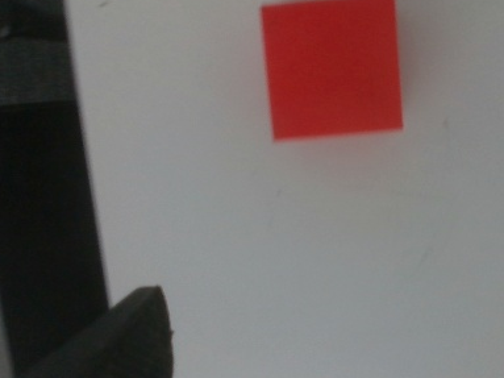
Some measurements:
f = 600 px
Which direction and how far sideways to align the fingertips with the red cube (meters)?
Left 0.006 m
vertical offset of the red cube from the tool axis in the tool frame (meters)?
Up 0.042 m
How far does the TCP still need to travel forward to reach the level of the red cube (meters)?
0.116 m
